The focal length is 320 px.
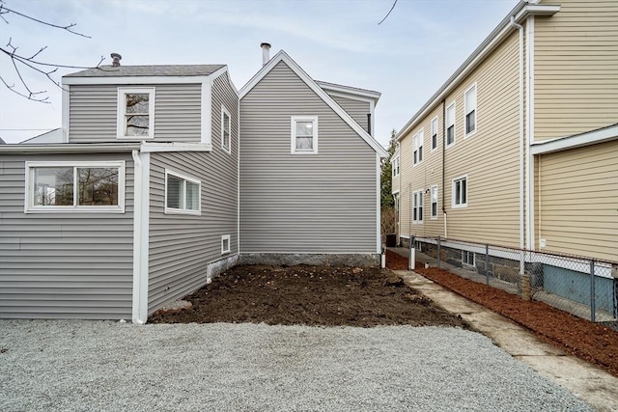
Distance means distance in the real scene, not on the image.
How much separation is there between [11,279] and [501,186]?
10968mm

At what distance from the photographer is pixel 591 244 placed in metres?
6.20

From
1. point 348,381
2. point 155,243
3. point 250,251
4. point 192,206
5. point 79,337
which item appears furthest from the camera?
point 250,251

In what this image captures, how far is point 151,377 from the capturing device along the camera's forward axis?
351 centimetres

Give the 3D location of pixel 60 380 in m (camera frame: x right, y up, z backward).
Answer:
(-2.71, -1.91, -3.45)

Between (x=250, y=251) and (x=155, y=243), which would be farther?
(x=250, y=251)

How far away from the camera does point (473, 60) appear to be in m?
9.74

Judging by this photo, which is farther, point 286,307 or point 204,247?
point 204,247

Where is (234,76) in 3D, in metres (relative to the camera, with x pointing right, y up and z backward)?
(-6.35, 10.99, -26.83)

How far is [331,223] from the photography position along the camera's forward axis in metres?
10.9

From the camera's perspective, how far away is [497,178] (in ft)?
28.7

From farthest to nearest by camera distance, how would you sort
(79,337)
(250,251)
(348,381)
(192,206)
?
(250,251)
(192,206)
(79,337)
(348,381)

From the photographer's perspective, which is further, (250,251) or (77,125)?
(250,251)

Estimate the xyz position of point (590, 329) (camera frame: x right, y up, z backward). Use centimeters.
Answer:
(437, -192, -491)

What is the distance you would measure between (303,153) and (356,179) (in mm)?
2064

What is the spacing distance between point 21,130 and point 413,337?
24.2m

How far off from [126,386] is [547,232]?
8.43 m

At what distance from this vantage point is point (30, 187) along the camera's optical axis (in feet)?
18.1

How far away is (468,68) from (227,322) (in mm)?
10327

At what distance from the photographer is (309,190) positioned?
434 inches

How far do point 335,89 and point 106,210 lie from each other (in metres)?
9.11

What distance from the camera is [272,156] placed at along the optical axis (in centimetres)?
1113

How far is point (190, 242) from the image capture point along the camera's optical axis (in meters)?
7.30
